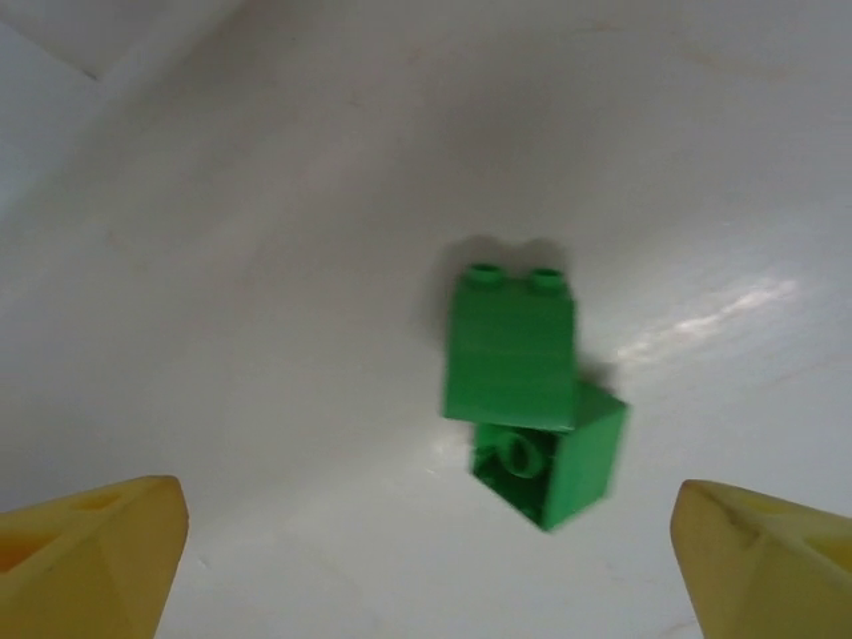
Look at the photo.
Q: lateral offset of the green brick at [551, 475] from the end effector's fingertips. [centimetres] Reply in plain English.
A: 3.2 cm right, approximately.
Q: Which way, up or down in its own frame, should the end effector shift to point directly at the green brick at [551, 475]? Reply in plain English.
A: Move the gripper down.
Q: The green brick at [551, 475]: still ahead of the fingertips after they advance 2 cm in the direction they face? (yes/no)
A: yes
